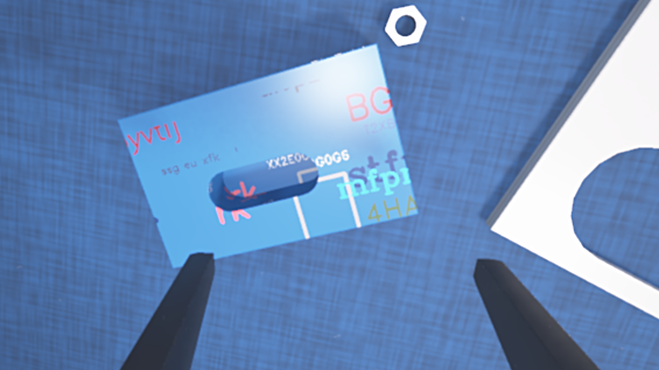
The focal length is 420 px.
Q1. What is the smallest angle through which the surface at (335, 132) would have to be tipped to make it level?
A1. approximately 0 deg

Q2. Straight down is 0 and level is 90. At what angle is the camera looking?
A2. approximately 17 deg

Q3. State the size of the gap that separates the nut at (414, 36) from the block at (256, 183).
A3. approximately 0.7 cm

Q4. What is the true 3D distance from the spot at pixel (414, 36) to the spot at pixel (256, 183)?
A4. approximately 8.5 cm

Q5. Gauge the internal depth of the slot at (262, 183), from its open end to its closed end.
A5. approximately 1.9 cm

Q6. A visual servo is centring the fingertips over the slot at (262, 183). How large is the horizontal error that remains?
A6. approximately 3.2 cm

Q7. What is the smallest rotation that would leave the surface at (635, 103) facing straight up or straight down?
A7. approximately 0 deg

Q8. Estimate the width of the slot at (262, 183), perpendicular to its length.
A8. approximately 1.6 cm

